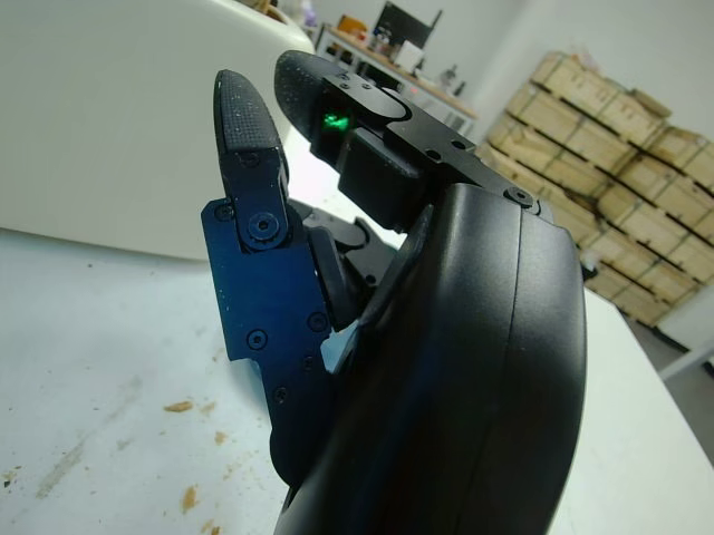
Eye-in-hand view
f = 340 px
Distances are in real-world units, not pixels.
Straight-line distance, the point at <572, 105> to the point at <599, 369>: 273.4 cm.
In terms of distance to the camera, between the point at <698, 108> and the point at <16, 288> the larger belongs to the point at <698, 108>.
As the crow flies, the point at <698, 108> to the point at <153, 337> is 371.5 cm.
The camera is separated from the point at <605, 120> by 241.9 cm.
